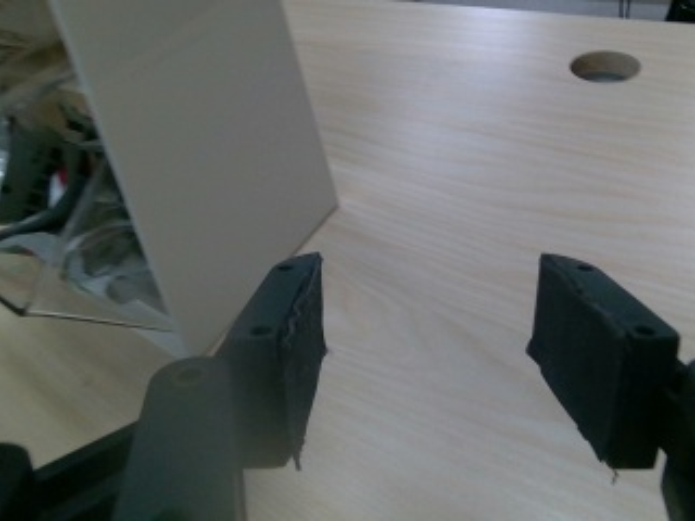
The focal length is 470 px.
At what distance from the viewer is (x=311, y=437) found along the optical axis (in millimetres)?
198

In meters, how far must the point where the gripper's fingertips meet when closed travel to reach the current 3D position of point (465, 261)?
0.137

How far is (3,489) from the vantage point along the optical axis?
5.3 centimetres

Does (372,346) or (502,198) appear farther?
(502,198)

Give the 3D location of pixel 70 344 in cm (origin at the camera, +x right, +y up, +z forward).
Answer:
(-14.5, -4.4, 26.1)

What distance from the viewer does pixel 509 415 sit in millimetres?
186

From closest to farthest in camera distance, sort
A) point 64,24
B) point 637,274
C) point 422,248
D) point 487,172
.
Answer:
point 64,24 < point 637,274 < point 422,248 < point 487,172

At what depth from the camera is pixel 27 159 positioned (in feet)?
0.745

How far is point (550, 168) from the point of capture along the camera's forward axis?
0.276 m

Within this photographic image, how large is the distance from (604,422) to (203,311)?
18.7cm

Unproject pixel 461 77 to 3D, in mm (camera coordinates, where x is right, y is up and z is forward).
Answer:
(91, 146, 367)

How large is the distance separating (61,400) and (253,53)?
0.186 m

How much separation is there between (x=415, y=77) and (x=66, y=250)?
0.950ft

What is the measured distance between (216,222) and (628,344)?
18.2cm

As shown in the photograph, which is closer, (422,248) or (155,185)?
(155,185)

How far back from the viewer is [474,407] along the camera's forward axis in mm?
191

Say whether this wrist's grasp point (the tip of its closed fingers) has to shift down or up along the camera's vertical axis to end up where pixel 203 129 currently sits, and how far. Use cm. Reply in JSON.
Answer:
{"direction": "up", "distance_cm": 5.9}

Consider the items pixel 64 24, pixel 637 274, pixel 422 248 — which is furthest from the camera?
pixel 422 248

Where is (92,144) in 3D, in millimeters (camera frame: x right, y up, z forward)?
(-118, 54, 229)

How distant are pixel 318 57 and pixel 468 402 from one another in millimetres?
359

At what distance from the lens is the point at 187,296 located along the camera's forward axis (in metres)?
0.215

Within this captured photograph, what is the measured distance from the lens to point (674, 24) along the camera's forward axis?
14.16 inches

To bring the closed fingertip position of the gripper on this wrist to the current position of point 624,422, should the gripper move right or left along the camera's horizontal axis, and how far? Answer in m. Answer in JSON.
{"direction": "right", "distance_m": 0.024}

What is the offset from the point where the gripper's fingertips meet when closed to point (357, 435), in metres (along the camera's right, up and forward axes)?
(-0.014, -0.066, 0.084)

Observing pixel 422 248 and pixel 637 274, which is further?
pixel 422 248

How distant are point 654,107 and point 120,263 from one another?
1.072ft

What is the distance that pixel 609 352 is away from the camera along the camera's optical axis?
0.070 metres
